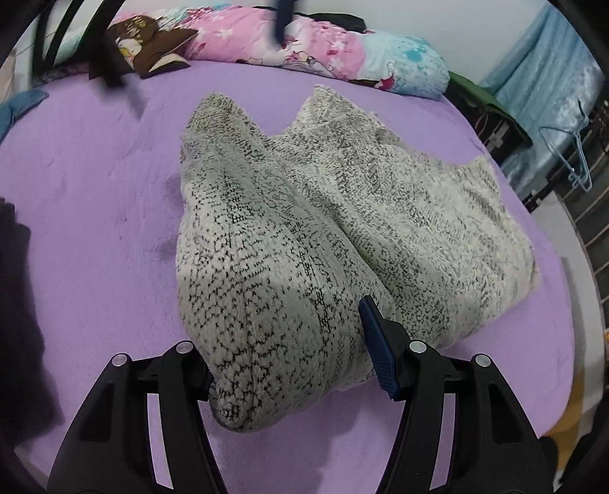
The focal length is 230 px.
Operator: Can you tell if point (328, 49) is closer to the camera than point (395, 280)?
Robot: no
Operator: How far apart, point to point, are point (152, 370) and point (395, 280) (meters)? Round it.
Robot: 0.16 m
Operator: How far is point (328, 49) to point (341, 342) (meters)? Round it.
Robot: 0.81 m
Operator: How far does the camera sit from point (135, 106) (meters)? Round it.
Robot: 0.38 m
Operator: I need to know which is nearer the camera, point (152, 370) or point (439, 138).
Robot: point (152, 370)
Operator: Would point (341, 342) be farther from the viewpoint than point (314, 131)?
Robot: no
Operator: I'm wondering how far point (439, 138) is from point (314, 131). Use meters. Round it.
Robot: 0.44 m
